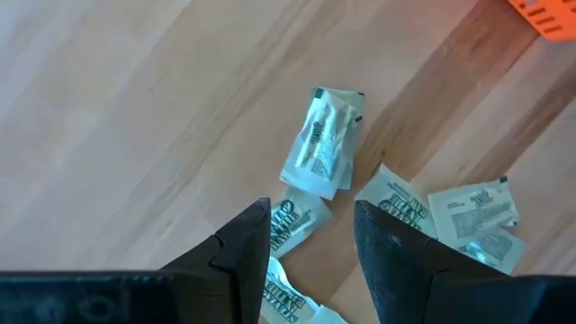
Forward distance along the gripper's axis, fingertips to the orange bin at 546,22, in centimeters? 9.1 centimeters
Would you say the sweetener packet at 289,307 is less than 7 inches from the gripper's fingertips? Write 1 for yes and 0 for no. 1
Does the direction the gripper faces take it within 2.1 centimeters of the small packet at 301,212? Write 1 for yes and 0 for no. 0
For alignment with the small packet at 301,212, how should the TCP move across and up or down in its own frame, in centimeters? Left: 0.3 centimeters; down: 3.6 centimeters
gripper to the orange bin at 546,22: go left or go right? Right
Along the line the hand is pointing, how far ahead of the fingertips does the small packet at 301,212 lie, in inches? 2.6 inches
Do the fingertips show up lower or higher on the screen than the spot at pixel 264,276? Higher
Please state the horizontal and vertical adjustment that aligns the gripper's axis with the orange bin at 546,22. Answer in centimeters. Right: 13.9 centimeters; up: 7.6 centimeters
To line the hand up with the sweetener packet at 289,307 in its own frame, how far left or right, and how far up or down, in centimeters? Left: 1.1 centimeters; down: 9.9 centimeters
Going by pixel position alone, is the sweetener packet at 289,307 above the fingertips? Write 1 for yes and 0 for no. 0
